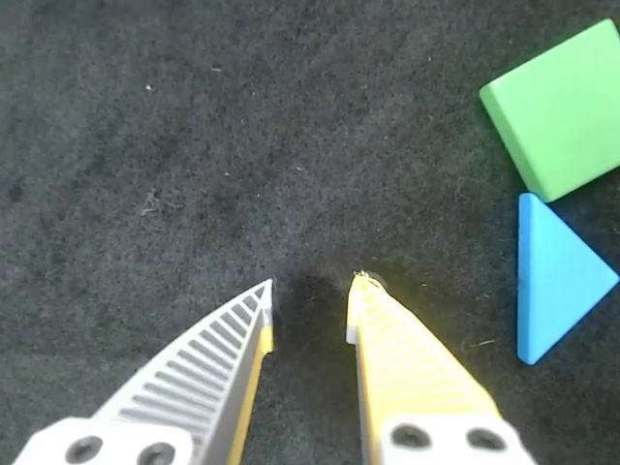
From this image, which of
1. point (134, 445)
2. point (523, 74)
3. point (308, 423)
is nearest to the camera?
point (134, 445)

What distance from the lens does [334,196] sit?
4.96 inches

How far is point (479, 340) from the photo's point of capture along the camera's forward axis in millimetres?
128

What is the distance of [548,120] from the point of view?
0.112 meters

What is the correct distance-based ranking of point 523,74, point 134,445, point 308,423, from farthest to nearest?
point 308,423 > point 523,74 > point 134,445

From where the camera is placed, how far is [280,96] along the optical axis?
124 mm

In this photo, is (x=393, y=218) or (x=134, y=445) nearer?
(x=134, y=445)

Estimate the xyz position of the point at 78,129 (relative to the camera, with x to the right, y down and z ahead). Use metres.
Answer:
(-0.064, -0.028, 0.128)

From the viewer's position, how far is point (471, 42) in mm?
120

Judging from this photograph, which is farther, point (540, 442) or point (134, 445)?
point (540, 442)

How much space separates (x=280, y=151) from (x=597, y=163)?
8.2cm

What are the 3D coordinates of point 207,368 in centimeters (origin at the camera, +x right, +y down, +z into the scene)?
(-1.9, 2.9, 9.1)

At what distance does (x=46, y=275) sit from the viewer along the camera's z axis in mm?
133

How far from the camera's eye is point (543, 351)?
120 millimetres

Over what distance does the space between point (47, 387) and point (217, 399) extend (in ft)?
0.274

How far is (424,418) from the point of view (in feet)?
0.243

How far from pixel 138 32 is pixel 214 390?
0.098 meters

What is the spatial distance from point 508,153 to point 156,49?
10.2 cm

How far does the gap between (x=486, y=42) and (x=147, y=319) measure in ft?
0.409

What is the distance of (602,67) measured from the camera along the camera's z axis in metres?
0.110

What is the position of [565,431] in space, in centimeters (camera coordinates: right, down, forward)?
(7.9, 6.1, 13.0)

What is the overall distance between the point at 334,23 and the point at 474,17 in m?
0.038
